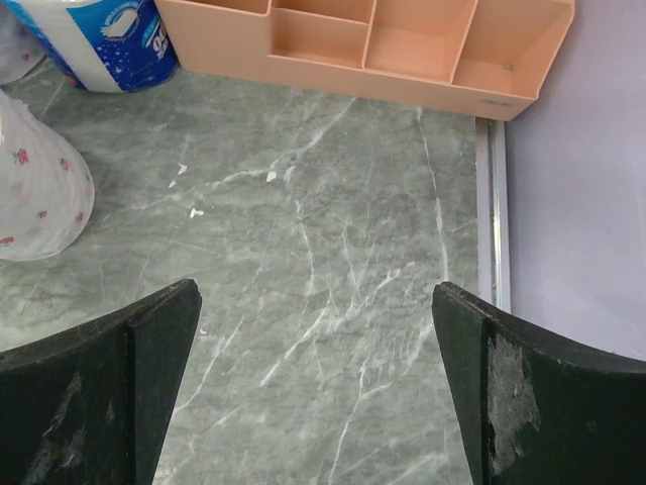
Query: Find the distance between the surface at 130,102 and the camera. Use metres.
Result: 0.351 m.
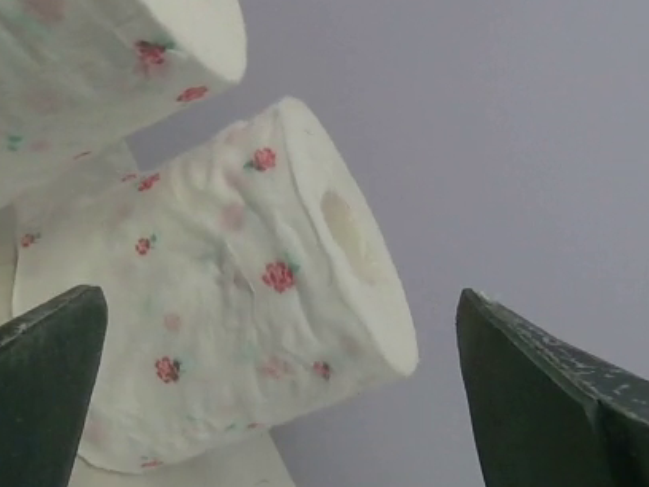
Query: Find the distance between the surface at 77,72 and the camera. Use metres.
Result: 0.153 m.
